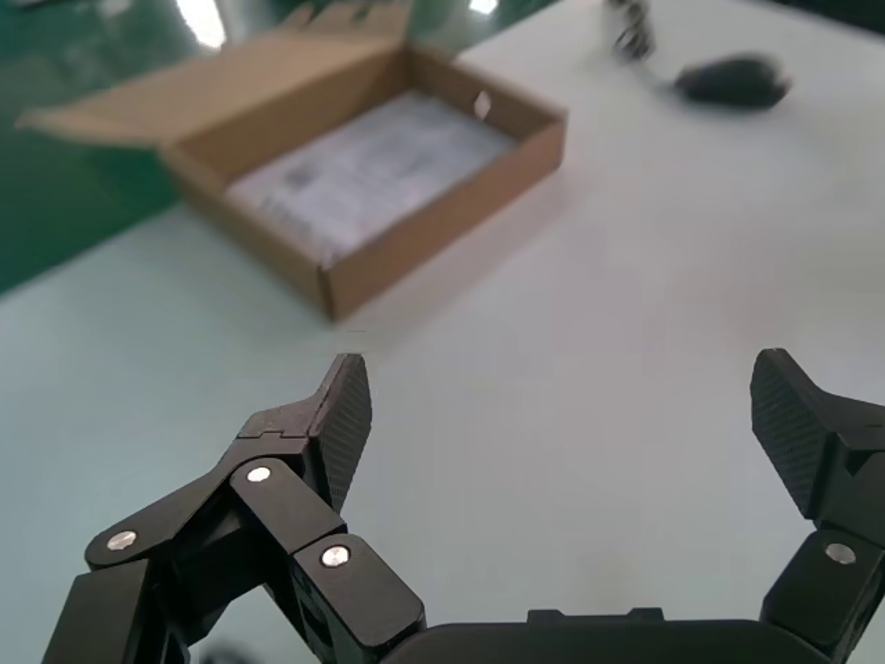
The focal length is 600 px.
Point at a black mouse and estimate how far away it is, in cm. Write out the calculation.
Pixel: (741, 82)
Edges: (675, 81), (788, 81)
Apparent size = 788 − 675 = 113 px
True size ≈ 11.8 cm
Distance = focal length × true size ÷ apparent size = 600 × 11.8 ÷ 113 = 62.7 cm
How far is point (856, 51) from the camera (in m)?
0.774
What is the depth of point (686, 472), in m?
0.356
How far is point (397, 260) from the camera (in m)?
0.438
